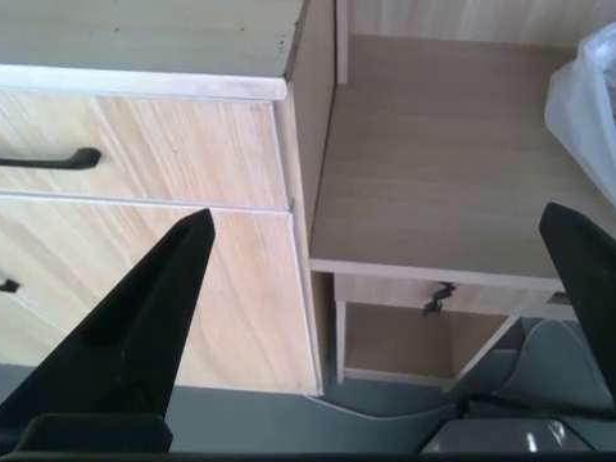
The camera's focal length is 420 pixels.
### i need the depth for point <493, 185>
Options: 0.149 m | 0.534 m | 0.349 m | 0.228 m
0.534 m

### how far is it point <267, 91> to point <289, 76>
0.019 m

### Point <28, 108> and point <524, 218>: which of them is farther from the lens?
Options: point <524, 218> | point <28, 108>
point <524, 218>

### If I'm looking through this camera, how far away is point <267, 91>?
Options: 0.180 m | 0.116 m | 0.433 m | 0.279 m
0.279 m

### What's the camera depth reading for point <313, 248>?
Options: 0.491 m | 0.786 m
0.491 m

